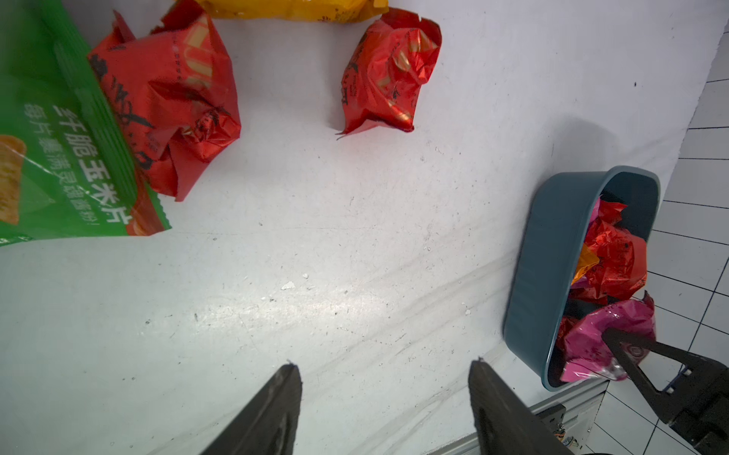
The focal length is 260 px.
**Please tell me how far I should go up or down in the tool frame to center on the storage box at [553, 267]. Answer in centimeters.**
6 centimeters down.

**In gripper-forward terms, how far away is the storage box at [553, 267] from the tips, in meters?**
0.15 meters.

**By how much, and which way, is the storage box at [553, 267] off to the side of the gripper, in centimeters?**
18 centimeters to the right.

